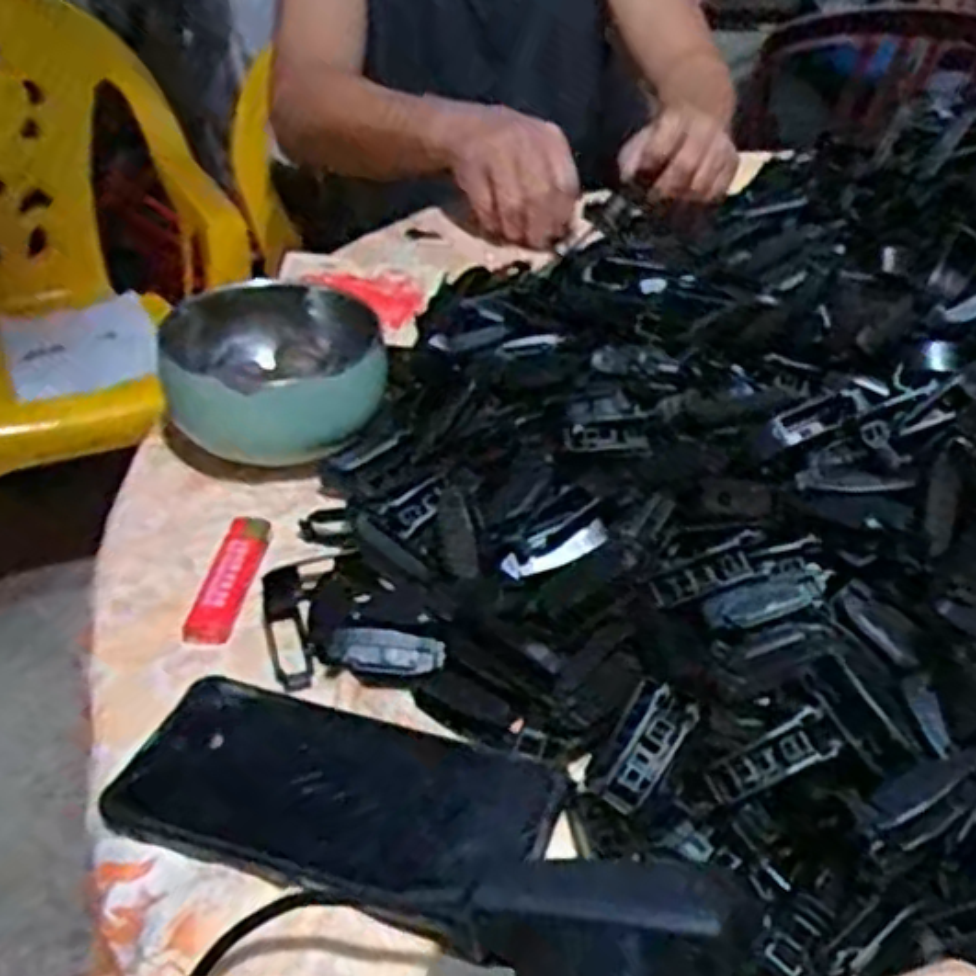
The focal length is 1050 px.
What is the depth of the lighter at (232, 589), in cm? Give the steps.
Edge pixels: (256, 517), (200, 645)
Physical size across the line of sight ~ 6.6 cm
Apparent size = sqrt((256 - 200)**2 + (645 - 517)**2) = 140 px
Depth = focal length * physical size / apparent size = 1050 * 6.6 / 140 = 49.5 cm
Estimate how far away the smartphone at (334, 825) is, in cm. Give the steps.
Edge pixels: (157, 726), (544, 854)
Physical size across the line of sight ~ 15.5 cm
Apparent size = sqrt((544 - 157)**2 + (854 - 726)**2) = 408 px
Depth = focal length * physical size / apparent size = 1050 * 15.5 / 408 = 39.9 cm
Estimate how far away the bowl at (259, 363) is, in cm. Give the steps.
Edge pixels: (157, 373), (389, 373)
Physical size across the line of sight ~ 12.7 cm
Apparent size = 389 - 157 = 232 px
Depth = focal length * physical size / apparent size = 1050 * 12.7 / 232 = 57.5 cm
